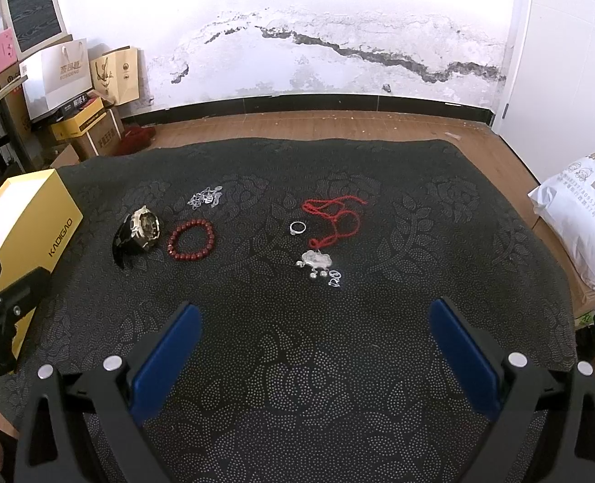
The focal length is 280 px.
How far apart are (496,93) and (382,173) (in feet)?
5.320

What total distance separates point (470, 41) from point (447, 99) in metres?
0.419

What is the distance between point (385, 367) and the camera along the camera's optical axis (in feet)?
0.739

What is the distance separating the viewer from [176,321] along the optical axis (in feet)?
0.310

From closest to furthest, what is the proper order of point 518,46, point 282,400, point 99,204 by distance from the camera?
point 282,400
point 99,204
point 518,46

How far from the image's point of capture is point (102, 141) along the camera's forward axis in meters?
1.200

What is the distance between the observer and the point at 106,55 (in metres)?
1.024

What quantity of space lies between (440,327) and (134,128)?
1.747 meters

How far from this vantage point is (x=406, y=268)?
29.3cm

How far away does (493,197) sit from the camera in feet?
1.166

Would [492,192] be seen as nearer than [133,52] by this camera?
Yes

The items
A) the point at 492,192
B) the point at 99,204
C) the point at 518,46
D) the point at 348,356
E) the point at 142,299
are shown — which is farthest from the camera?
the point at 518,46

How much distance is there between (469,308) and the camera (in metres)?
0.250

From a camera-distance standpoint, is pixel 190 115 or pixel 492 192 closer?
pixel 492 192

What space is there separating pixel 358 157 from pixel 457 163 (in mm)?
181

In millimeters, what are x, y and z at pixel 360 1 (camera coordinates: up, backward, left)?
(1200, -982, -294)

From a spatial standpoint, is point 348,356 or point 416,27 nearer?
point 348,356

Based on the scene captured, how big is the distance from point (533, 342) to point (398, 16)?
1.534 meters

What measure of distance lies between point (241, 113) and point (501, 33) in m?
1.672

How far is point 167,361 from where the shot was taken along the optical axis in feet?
0.267

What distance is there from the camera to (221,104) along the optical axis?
57.85 inches

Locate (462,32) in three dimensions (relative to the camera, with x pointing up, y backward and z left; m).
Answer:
(1.151, -1.005, -0.895)

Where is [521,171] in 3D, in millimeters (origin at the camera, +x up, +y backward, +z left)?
(354, -1087, -1181)
